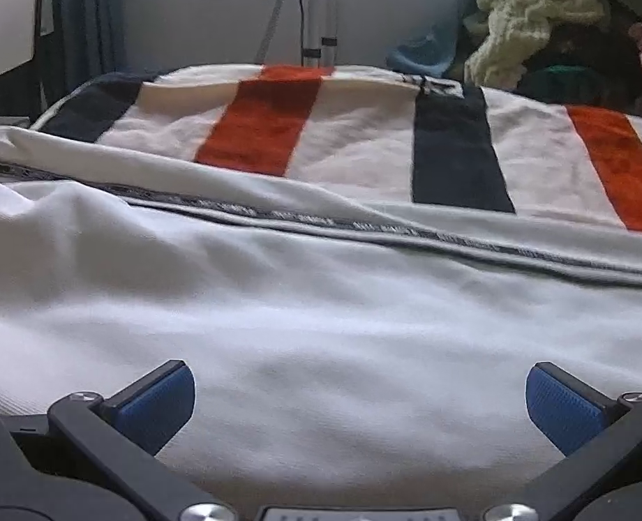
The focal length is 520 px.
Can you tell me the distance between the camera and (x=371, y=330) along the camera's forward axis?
225mm

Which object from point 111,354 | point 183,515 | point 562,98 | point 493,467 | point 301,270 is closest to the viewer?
point 183,515

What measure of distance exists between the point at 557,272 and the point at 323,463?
0.711 ft

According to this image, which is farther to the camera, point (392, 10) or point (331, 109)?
point (392, 10)

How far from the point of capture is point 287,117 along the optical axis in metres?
0.534

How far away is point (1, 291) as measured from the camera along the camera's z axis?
23.6 cm

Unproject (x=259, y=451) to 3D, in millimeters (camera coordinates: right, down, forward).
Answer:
(-21, 63, 163)

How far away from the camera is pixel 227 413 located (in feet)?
0.572

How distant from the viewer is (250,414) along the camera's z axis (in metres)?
0.174

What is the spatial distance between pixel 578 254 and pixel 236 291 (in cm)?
23.5

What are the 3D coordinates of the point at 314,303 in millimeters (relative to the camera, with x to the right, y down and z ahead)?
(-4, 22, 269)

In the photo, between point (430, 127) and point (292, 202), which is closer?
point (292, 202)

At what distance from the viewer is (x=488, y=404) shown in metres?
0.178

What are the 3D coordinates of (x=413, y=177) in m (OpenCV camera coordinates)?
(0.082, -0.074, 0.458)

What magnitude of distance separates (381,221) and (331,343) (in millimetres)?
158

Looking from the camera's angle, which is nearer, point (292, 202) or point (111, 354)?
point (111, 354)

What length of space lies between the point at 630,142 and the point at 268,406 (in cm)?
57.2

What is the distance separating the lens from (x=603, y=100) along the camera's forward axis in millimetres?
1103

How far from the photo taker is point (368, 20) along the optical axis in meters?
1.555

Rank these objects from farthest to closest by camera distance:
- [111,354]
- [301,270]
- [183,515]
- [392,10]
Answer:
[392,10]
[301,270]
[111,354]
[183,515]

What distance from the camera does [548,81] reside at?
112.6 cm

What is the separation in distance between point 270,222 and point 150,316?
12.1cm

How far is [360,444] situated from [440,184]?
32.6 cm
